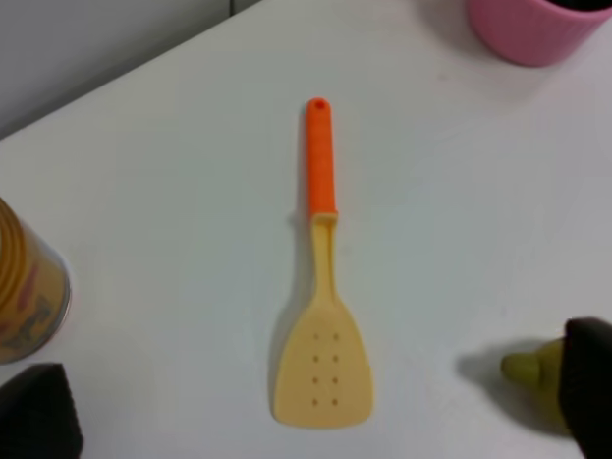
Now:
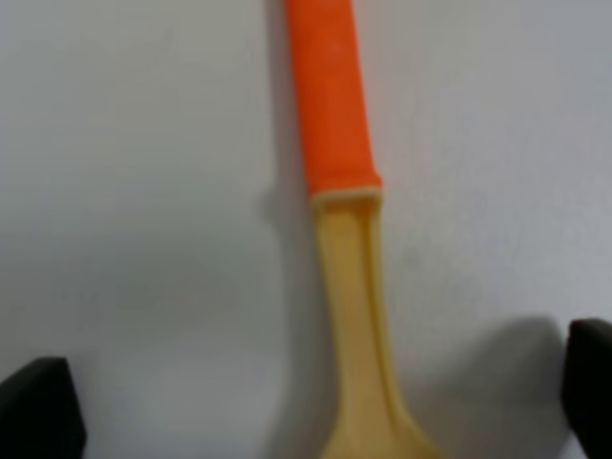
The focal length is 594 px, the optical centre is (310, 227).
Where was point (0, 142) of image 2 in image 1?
[183, 192]
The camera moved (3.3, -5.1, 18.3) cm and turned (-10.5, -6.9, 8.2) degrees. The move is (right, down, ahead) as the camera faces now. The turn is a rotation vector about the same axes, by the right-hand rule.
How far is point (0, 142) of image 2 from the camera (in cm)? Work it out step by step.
Same point in image 1: (183, 192)
Lens distortion: small
Without the rotation = (183, 192) rotated by (10.5, 6.9, -8.2) degrees = (242, 96)
Shift in x = 242 - 0 = 242 px
Pixels from centre = 242 - 310 = -68 px
Depth = (focal length * move right - pixels from centre * move ahead) / shift = (594 * 3.3 - (-68) * 18.3) / 242 = (1960.2 - (-1244.4)) / 242 = 3204.6 / 242 = 13.2 cm
